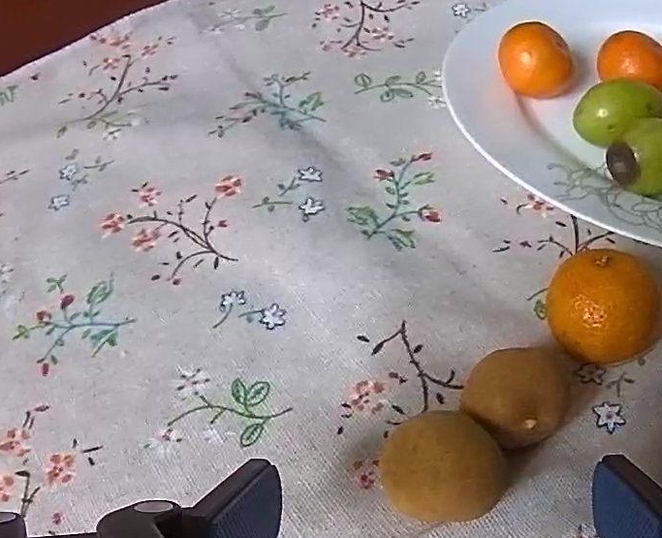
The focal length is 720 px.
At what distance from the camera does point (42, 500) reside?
18.5 cm

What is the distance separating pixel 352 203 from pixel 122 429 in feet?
0.368

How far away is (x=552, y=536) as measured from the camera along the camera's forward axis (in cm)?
16.4

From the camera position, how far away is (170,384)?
0.690 feet

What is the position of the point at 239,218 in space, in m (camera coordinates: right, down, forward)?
(-0.032, -0.018, 0.253)

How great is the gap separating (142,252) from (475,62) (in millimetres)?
157

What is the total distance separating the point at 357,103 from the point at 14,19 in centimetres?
18.1

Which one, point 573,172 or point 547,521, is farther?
point 573,172

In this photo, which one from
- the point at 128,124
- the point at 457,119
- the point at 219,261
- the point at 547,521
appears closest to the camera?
the point at 547,521

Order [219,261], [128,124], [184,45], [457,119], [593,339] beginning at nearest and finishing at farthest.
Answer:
1. [593,339]
2. [219,261]
3. [457,119]
4. [128,124]
5. [184,45]

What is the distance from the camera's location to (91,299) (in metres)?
0.237

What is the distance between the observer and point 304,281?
0.231 m

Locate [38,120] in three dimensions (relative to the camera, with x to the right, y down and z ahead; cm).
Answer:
(-13.8, -6.9, 31.4)

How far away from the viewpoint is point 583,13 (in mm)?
330

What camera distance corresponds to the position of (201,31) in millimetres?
342

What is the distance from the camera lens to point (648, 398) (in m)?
0.187

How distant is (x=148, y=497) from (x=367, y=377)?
0.230 ft

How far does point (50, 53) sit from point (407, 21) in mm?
184

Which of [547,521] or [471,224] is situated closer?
[547,521]

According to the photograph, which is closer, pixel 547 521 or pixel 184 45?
pixel 547 521

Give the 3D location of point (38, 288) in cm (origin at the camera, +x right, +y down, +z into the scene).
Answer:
(-10.5, 0.6, 24.3)

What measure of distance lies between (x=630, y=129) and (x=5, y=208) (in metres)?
0.242

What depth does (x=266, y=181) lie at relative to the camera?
10.45 inches
